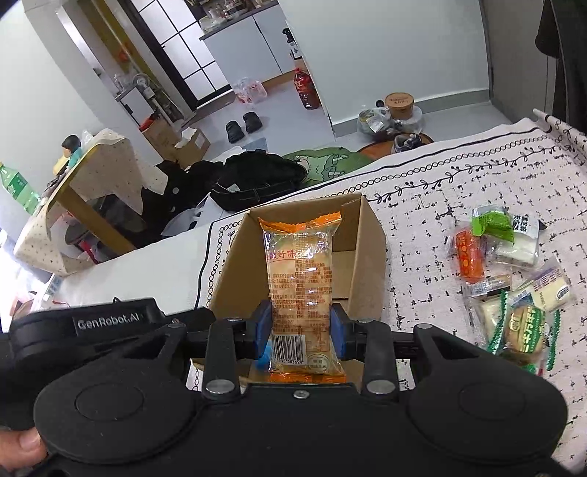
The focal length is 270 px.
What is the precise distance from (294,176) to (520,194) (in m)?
0.915

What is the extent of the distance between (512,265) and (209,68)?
3.129 meters

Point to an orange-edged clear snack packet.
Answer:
(303, 290)

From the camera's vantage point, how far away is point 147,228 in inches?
51.27

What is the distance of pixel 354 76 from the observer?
3.615 ft

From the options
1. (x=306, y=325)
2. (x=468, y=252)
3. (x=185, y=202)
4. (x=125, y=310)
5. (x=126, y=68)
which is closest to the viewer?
(x=125, y=310)

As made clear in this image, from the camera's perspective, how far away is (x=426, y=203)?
1.119 ft

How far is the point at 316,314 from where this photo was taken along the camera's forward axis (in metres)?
0.134

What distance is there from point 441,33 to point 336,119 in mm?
721

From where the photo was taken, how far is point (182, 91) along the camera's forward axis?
2.568 metres

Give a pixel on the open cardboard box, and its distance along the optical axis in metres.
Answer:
[367, 264], 0.247 metres

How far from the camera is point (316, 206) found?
303 mm

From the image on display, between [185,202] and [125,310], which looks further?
[185,202]

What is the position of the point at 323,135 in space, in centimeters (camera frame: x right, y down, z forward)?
(11.3, -56.0, 137.8)

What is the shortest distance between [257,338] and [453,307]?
9.63 inches

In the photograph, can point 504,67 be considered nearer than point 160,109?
Yes

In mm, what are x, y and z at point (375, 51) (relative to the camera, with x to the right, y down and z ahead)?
(332, -862, 989)

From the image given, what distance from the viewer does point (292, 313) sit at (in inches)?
5.35

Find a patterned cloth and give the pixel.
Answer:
(422, 206)

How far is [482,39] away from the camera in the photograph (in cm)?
82.1
